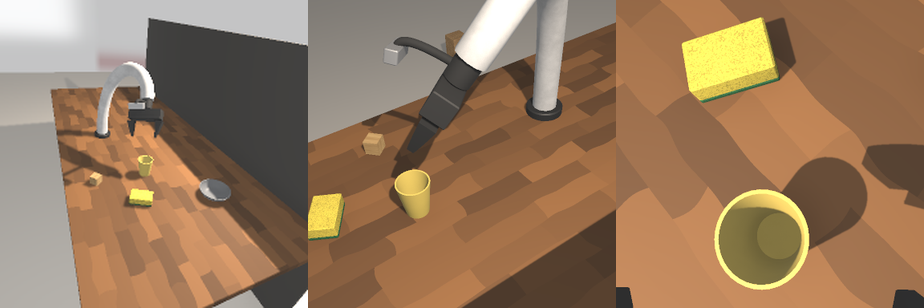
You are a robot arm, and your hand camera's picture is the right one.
Q: what is distance of the sponge at (x=730, y=61) to the camera
A: Around 0.311 m
Q: Distance from the sponge at (x=730, y=61) to the cup at (x=761, y=239)?
A: Around 0.170 m
Q: Say how far point (x=870, y=254) is from point (x=695, y=176).
A: Around 0.180 m
